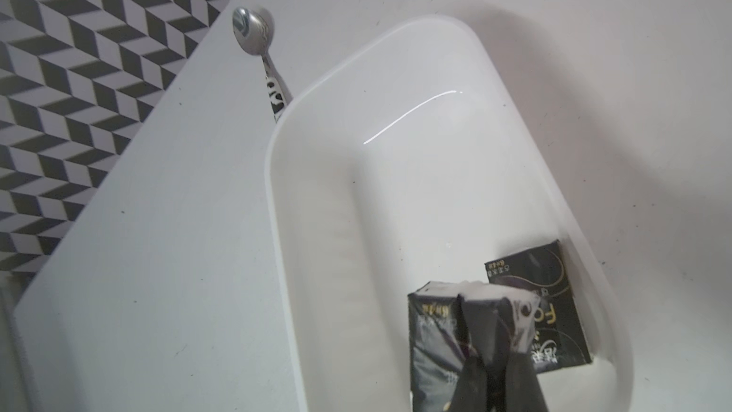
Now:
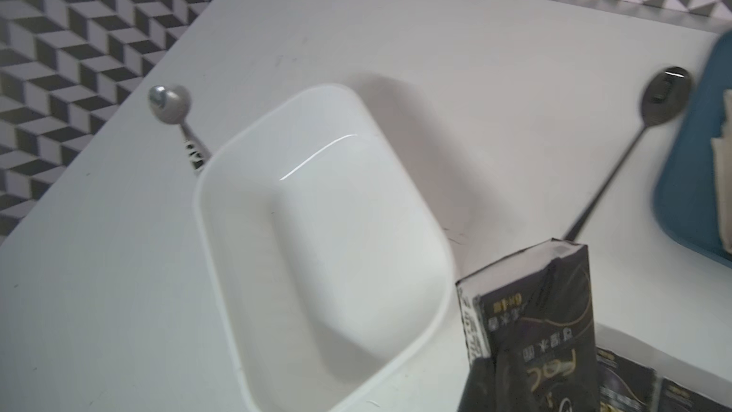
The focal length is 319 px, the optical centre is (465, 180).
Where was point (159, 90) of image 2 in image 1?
[242, 13]
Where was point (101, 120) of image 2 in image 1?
[194, 44]
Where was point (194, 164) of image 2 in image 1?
[273, 107]
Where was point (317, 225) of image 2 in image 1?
[405, 210]
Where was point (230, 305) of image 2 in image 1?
[298, 316]
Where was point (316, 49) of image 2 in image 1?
out of view
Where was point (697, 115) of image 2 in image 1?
out of view
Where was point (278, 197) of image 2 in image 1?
[361, 163]
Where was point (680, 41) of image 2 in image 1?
out of view
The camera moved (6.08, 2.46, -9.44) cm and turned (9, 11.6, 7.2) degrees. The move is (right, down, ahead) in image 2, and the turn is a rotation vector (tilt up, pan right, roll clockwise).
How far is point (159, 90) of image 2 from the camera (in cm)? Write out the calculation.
In image 1: (242, 13)
Lens distortion: small, but non-square pixels can throw off triangulation
Depth ≈ 42.5 cm
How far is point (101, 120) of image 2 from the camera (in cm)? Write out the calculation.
In image 1: (194, 44)
Lens distortion: small, but non-square pixels can throw off triangulation
Depth ≈ 46.4 cm
